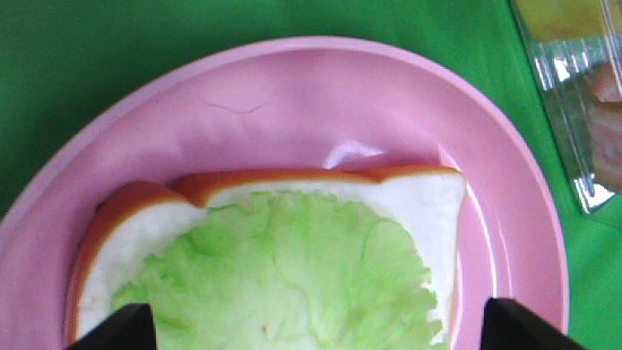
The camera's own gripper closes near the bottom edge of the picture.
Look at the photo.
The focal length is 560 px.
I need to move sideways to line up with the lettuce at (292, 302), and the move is 7 mm left.
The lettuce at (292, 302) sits 172 mm from the camera.
